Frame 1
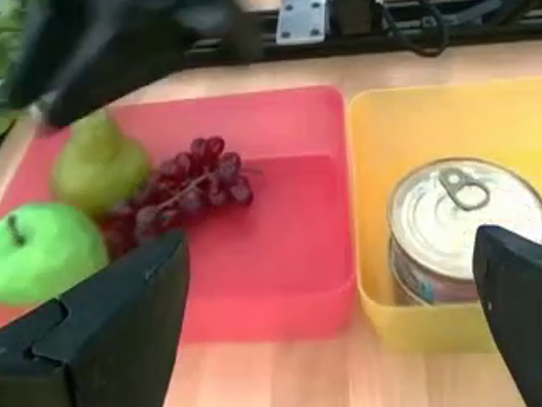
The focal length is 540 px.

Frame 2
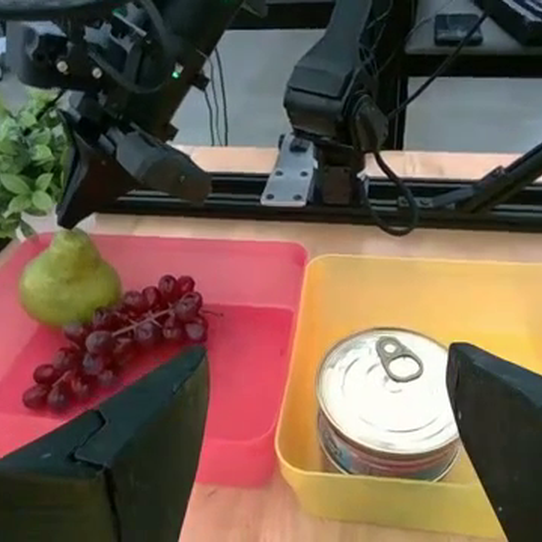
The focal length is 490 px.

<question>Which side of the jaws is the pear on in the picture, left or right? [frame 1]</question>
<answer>left</answer>
